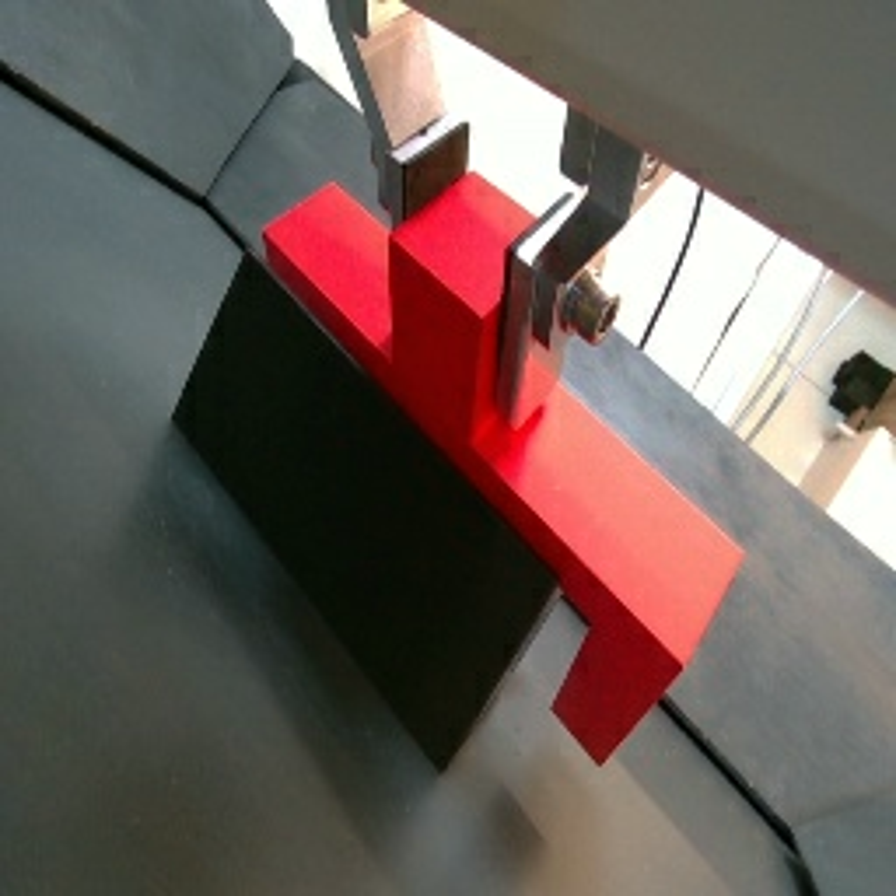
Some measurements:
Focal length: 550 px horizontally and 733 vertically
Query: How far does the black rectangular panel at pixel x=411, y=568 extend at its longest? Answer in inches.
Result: 4.6
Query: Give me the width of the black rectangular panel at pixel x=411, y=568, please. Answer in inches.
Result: 2.0
